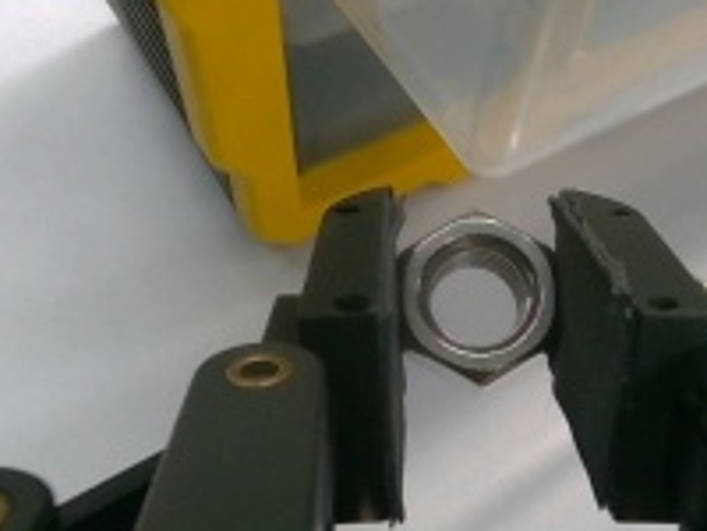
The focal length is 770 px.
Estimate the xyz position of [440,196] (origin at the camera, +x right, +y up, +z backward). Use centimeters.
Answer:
(3.4, 2.6, -29.6)

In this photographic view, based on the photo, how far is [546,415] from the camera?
0.800ft

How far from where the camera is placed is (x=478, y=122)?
143 millimetres

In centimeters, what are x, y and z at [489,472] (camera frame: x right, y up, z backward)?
(4.3, -6.5, -23.4)

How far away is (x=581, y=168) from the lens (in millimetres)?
303

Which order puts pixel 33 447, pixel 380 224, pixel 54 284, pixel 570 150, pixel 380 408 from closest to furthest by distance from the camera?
pixel 380 408 < pixel 380 224 < pixel 33 447 < pixel 54 284 < pixel 570 150

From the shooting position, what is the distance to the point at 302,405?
0.07 meters

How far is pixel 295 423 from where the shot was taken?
72mm

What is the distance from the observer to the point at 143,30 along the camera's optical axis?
26.6 centimetres

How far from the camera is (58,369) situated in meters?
0.26

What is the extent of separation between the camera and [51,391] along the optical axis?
25.2cm

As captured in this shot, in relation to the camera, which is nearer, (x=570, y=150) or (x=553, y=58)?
(x=553, y=58)

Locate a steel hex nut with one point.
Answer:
[433, 299]

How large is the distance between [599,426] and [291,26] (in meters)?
0.15

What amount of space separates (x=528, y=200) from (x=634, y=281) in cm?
21.1

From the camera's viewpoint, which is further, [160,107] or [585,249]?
[160,107]

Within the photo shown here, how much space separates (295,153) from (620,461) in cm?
18.3
